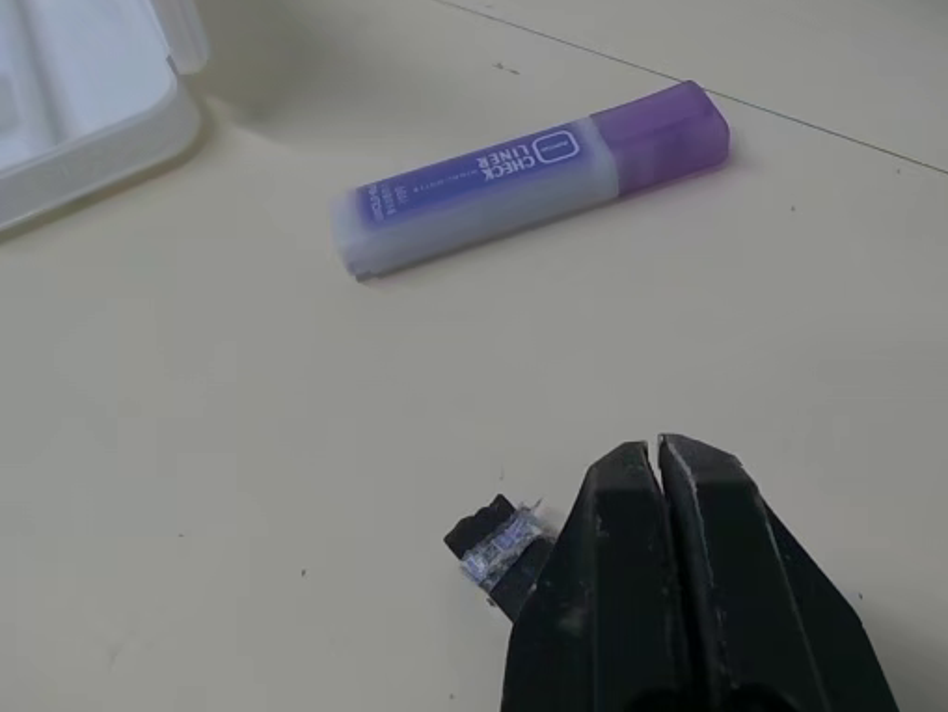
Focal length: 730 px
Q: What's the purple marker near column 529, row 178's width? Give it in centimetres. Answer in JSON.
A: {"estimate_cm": 2.5}
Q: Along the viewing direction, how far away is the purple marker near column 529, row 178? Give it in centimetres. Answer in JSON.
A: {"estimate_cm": 20.5}
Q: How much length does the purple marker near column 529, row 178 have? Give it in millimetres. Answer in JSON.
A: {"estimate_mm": 115}
